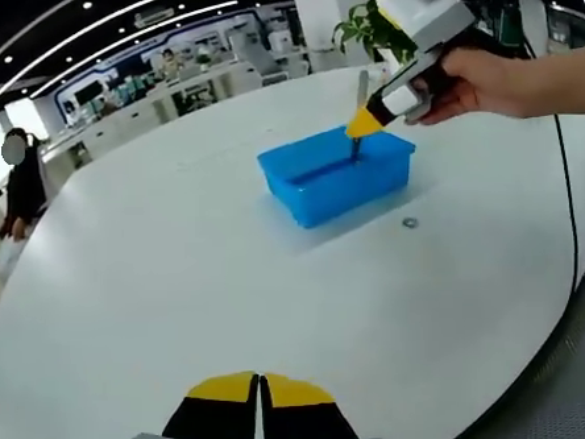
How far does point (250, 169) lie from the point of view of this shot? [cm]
45.9 centimeters.
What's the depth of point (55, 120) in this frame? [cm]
370.7 centimeters.
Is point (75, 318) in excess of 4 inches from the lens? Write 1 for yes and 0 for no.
1
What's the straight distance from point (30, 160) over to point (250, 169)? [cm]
155.3 centimeters.
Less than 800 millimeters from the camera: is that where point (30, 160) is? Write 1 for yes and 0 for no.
0
